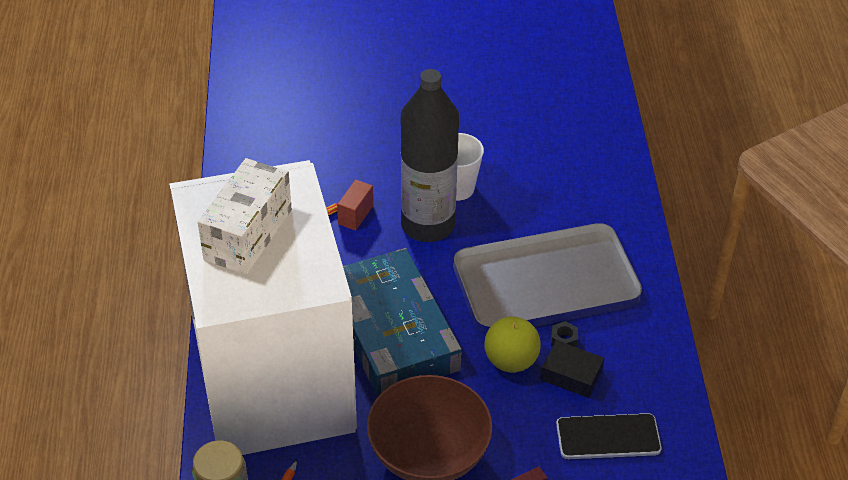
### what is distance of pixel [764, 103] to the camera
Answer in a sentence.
That's 12 feet.

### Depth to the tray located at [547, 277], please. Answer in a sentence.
That's 7 feet.

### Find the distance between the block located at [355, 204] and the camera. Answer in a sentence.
I'd say 7 feet.

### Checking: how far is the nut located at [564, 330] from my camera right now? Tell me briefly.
Somewhere near 7 feet.

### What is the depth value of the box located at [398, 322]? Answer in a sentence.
I'd say 7 feet.

